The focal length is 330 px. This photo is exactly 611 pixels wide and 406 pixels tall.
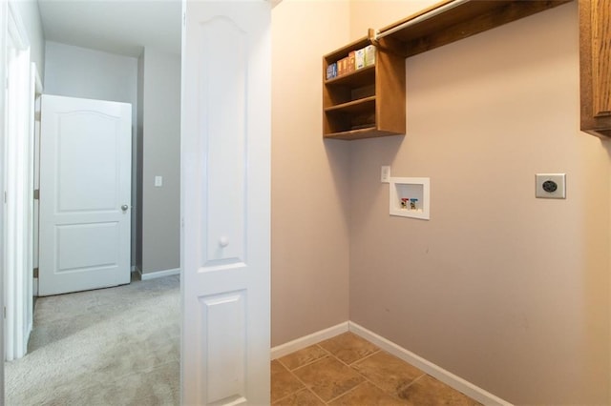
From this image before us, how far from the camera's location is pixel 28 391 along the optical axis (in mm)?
1830

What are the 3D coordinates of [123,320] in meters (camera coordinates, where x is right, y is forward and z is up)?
(-1.55, 2.80, -1.00)

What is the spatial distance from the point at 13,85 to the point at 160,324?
200 cm

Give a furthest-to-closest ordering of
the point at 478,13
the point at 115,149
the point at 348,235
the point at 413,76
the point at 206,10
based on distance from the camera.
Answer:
the point at 115,149 → the point at 348,235 → the point at 413,76 → the point at 478,13 → the point at 206,10

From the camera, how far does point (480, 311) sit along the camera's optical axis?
178 centimetres

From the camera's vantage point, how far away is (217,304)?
145 cm

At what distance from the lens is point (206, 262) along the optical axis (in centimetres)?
143

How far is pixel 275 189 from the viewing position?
220 cm

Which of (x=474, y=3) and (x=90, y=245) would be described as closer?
(x=474, y=3)

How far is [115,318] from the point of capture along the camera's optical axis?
2.83 metres

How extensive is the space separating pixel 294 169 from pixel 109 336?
1.90m

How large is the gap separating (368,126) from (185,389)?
6.09 feet

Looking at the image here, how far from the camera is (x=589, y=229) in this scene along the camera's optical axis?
1398 mm

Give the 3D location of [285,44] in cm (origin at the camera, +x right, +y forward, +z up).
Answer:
(-13, 221, 107)

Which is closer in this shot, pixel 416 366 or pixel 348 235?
pixel 416 366

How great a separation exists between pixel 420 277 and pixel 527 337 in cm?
62

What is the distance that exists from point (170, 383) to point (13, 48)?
2.33 m

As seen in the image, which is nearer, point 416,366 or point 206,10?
point 206,10

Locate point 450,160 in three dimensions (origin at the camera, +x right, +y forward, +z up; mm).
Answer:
(832, 1890, 245)

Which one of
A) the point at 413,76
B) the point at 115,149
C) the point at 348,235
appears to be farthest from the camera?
the point at 115,149

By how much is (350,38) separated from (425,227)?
5.02 ft

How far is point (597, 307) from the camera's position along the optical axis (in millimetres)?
1388

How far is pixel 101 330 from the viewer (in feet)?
8.54
